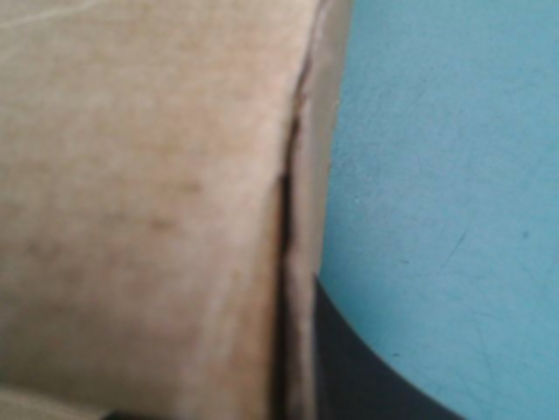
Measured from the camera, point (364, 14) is 11.9 inches away.
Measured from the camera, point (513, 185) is 10.6 inches away.
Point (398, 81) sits 11.5 inches from the camera.
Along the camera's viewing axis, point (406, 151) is 11.1 inches out.
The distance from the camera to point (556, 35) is 11.1 inches.
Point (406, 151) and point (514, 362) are 5.5 inches apart.
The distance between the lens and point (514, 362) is 9.9 inches.
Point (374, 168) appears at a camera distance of 11.2 inches.
